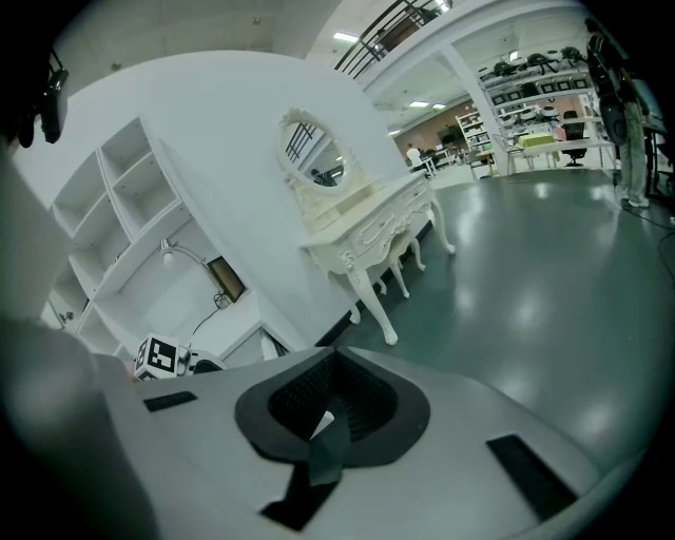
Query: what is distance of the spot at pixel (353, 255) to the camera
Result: About 69.5 cm from the camera.
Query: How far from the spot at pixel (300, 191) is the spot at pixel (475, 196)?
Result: My estimate is 245.4 cm.
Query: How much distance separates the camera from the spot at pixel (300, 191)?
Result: The spot at pixel (300, 191) sits about 93.5 cm away.
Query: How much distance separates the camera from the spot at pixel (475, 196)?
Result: About 176.4 cm from the camera.
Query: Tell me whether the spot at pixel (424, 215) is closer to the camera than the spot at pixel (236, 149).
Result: no
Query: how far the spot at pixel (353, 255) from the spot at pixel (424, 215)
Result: I'd say 150.4 cm.
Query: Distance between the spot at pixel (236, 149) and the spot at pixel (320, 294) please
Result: The distance is about 106.5 cm.
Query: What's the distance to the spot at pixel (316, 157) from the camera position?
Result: The depth is 99.3 cm.
